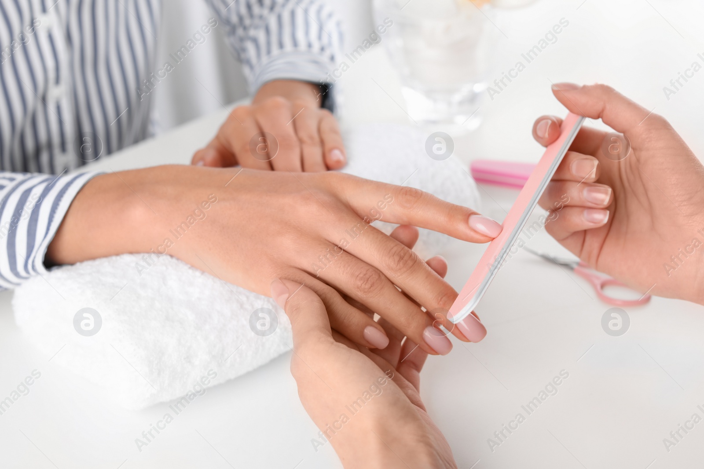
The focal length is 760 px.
**Question:** How much does the pink-handled scissors near (593, 279) measure along its longest side in millimetres?
**Answer:** 99 millimeters

